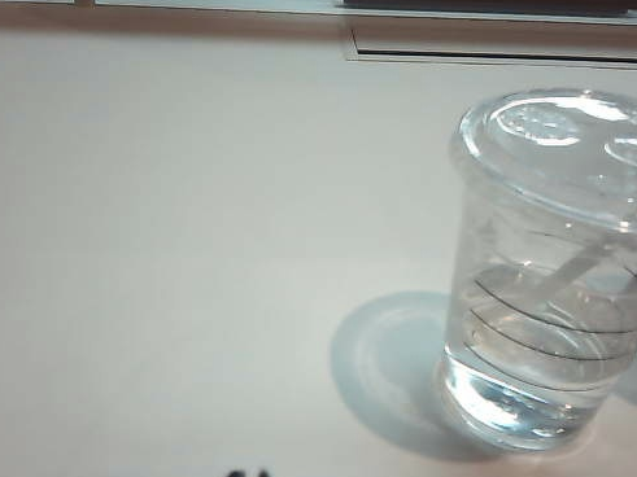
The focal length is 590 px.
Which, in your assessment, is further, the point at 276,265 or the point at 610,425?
the point at 276,265

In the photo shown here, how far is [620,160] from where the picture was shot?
0.651 ft

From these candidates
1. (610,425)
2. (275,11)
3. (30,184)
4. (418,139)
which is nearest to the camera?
(610,425)

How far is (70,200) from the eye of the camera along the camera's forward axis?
376mm

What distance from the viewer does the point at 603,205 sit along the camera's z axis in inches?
7.13

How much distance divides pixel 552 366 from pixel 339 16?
1.981 feet

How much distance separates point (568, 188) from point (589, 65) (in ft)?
1.663

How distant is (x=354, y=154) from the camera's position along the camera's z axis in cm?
44.5

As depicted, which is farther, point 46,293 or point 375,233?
point 375,233

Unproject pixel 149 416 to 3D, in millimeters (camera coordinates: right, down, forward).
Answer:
(-72, 76, 248)

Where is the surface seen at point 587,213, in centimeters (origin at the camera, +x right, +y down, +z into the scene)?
(7.7, -0.7, 17.3)

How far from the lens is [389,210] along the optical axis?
386 millimetres

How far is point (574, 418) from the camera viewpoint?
0.234m

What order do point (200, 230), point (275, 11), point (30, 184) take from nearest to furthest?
point (200, 230), point (30, 184), point (275, 11)

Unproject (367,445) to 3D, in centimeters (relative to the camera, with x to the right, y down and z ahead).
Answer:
(2.0, 8.6, 24.2)

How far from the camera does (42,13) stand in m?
0.673

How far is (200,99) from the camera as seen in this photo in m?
0.511

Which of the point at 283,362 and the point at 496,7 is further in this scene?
the point at 496,7

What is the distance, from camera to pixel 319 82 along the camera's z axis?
1.815ft

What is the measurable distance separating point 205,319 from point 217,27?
464 mm

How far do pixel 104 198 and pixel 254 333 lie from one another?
15.7 cm

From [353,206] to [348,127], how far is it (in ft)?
0.386

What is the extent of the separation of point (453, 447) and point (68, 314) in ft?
0.640
